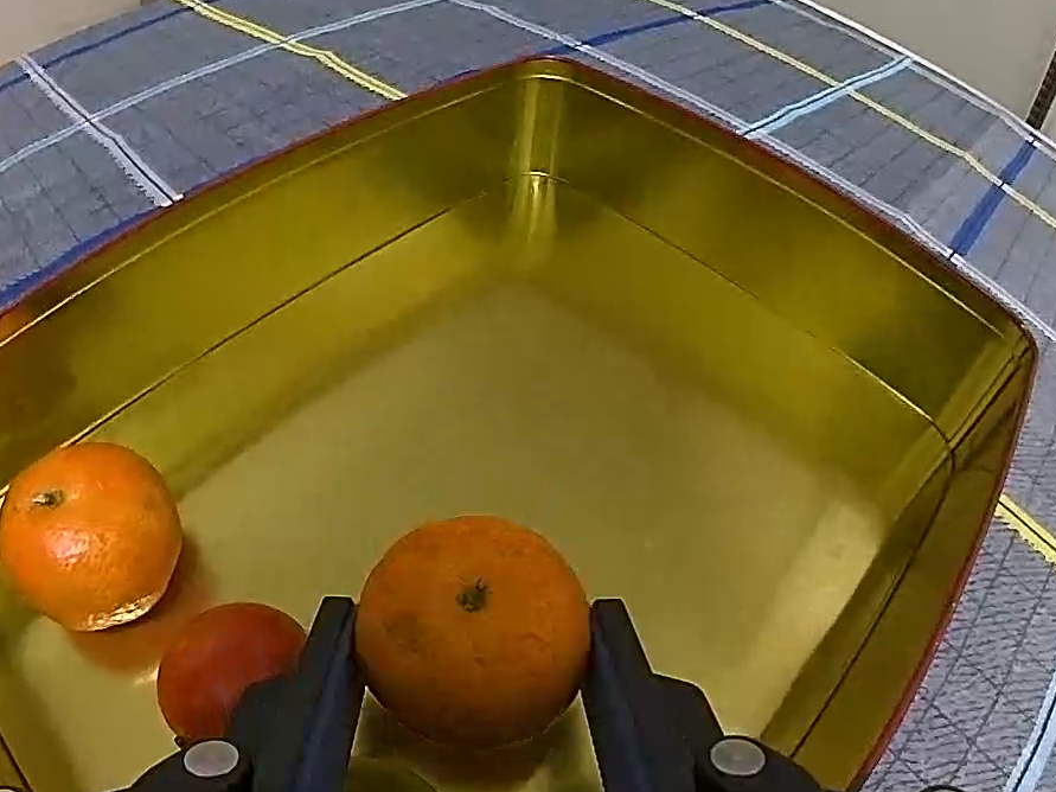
(1) If I put my fingers on the left side of the red tomato at (234, 645), from the camera's view, are they between the red tomato at (234, 645) and the orange fruit at (471, 613)?
Solution: no
(2) Suppose the image were accidentally flipped horizontally. Would the red tomato at (234, 645) then show up to the right or left of the orange fruit at (471, 613)?
Solution: right
